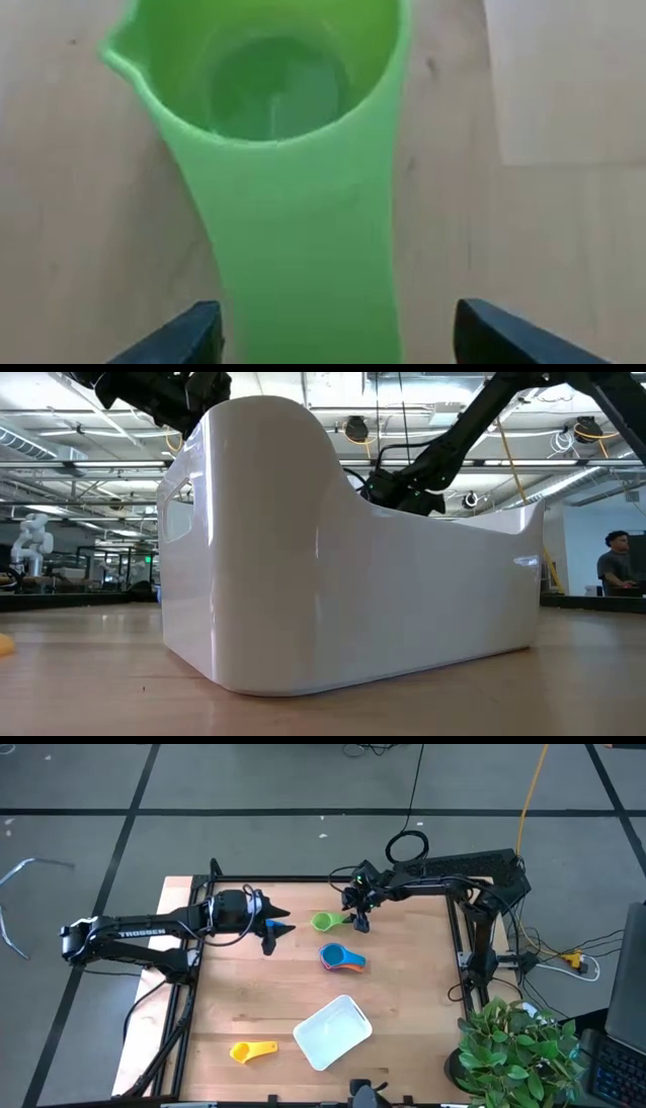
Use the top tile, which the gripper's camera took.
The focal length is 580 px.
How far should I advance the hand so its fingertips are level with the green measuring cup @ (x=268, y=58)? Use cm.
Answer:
7 cm
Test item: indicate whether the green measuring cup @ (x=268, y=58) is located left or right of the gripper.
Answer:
left
